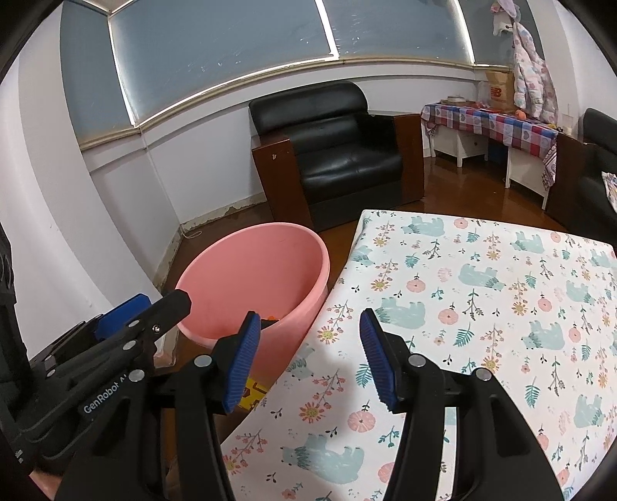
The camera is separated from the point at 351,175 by 1.12m.
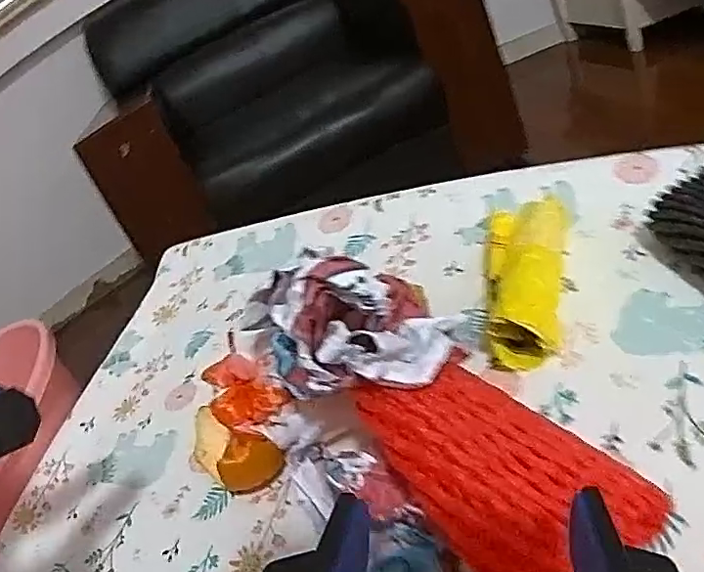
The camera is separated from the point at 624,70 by 1.69m.
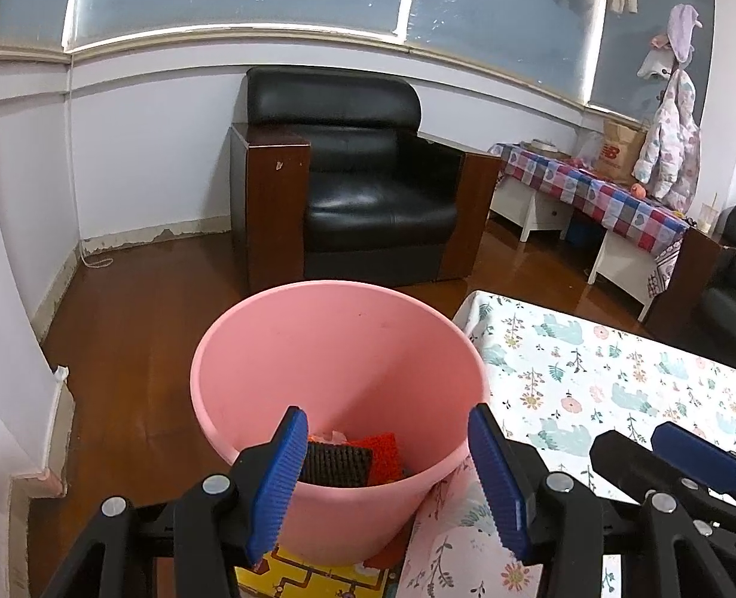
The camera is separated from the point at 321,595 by 0.29m.
